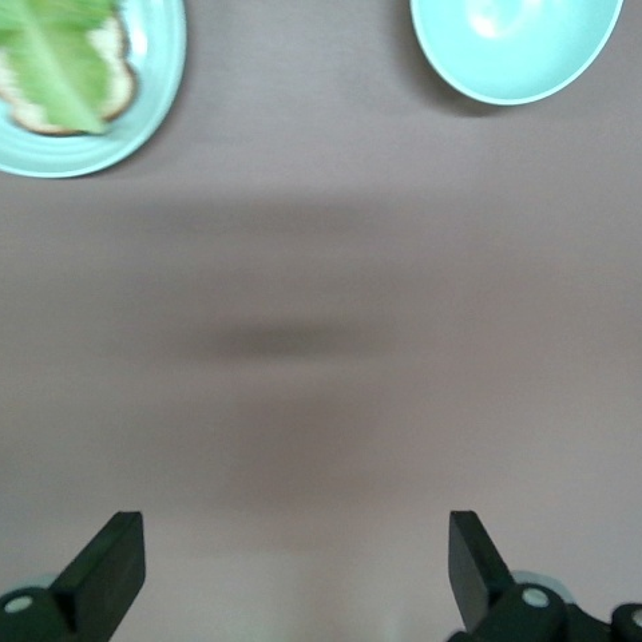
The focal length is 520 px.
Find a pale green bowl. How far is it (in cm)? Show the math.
Position in the image: (516, 47)
Edge pixels: (423, 52), (599, 52)
Size in pixels = 599 - 423 = 176 px
Actual size ≈ 11.4 cm
Depth = focal length × actual size / size in pixels = 520 × 11.4 / 176 = 33.7 cm
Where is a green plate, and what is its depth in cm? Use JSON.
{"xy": [159, 80], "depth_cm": 35.6}
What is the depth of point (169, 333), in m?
0.436
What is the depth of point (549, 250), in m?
0.436
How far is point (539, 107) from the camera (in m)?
0.394
